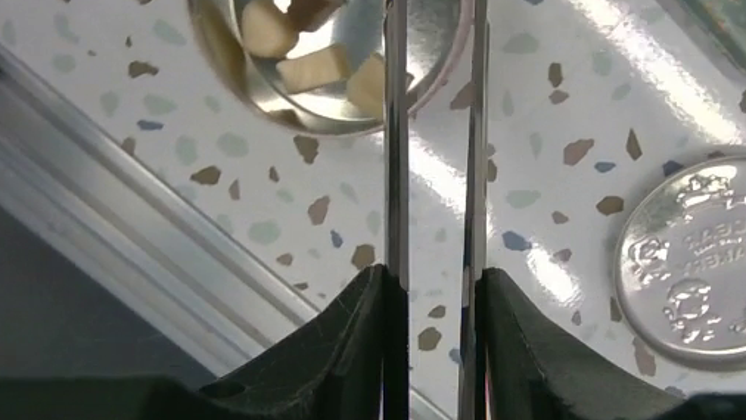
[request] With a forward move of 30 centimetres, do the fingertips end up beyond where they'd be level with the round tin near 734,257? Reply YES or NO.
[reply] YES
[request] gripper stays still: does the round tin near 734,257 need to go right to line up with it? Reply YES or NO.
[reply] NO
